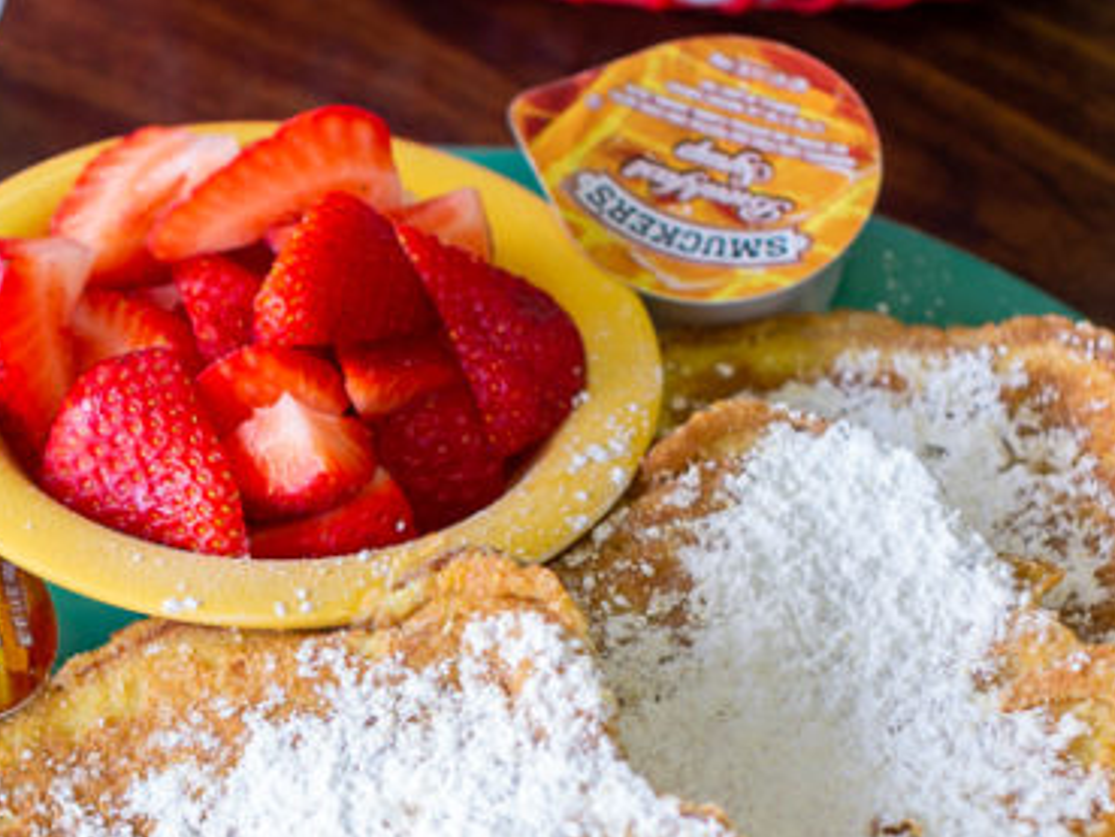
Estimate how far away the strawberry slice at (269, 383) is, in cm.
42.6
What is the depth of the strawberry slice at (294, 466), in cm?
42.3
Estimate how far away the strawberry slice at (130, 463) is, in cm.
42.1
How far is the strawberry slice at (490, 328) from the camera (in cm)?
43.0
